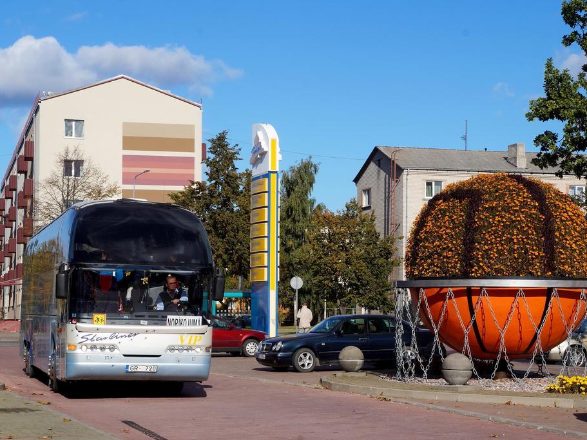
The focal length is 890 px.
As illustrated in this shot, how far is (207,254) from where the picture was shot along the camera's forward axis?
52.6 ft

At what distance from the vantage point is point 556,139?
2302 centimetres

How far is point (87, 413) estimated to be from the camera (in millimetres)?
13102

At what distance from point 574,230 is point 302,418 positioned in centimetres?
664

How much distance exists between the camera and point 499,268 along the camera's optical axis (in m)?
15.7

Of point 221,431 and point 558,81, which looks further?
point 558,81

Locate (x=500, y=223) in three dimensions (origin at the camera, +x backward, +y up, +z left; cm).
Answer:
(-1585, -6, -369)

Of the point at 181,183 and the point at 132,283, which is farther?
the point at 181,183

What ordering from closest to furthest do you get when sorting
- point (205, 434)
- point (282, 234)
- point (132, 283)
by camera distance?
point (205, 434), point (132, 283), point (282, 234)

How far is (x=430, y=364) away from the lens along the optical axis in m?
19.2

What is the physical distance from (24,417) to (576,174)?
15887mm

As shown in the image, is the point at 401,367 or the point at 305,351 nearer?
the point at 401,367

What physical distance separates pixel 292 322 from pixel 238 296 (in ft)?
57.6

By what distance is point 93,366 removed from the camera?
49.6 feet

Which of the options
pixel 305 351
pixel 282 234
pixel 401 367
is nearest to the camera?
pixel 401 367

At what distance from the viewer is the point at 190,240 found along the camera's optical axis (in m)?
16.1

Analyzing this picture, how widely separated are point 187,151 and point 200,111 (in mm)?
3475

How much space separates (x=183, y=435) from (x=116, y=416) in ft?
7.83

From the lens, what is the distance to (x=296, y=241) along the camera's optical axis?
61565 mm

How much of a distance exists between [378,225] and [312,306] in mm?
11636

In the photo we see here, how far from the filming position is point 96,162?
235 feet

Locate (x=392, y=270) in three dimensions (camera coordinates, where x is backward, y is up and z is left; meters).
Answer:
(-50.00, -2.82, -5.57)

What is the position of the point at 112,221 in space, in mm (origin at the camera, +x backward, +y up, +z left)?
(-15909, -34, 3223)
